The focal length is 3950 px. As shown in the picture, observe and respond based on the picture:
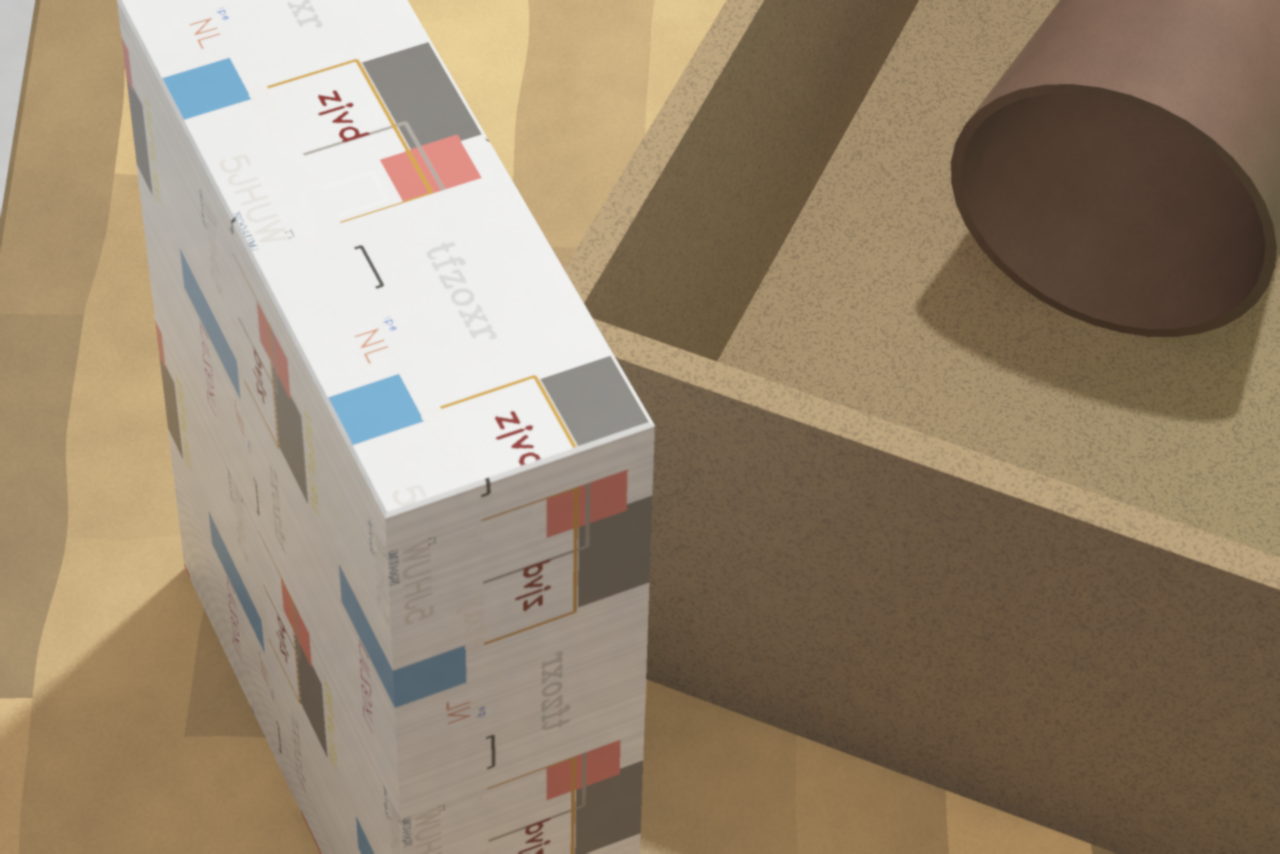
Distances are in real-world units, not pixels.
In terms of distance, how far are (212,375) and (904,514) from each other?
158mm

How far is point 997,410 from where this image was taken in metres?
1.036

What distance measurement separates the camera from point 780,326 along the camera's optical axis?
1053 mm

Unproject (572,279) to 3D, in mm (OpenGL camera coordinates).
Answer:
(-15, 34, -907)

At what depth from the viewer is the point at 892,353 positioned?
3.436 feet

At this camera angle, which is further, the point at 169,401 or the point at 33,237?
the point at 33,237

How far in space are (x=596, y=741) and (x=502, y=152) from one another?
0.284m

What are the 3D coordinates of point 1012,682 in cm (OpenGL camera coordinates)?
(8.7, -6.0, -92.0)

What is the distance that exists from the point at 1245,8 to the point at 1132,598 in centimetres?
20.8

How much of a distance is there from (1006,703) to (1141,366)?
15.1cm

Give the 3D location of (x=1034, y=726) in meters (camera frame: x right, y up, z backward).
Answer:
(0.093, -0.070, -0.929)

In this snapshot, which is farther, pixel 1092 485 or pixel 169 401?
pixel 1092 485

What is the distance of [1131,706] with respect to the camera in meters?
0.908

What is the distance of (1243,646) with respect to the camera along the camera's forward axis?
0.875 meters

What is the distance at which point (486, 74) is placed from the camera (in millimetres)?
1114

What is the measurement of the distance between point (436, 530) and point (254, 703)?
213mm

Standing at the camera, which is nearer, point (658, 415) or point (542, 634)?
point (542, 634)

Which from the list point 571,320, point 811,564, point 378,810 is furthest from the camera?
point 811,564

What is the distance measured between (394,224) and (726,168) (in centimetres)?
19.4

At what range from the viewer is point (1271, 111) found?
1007mm

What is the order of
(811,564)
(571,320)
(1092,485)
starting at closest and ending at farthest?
(571,320) < (811,564) < (1092,485)

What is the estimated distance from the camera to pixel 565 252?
3.520 feet

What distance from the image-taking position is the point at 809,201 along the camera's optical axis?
1081 millimetres
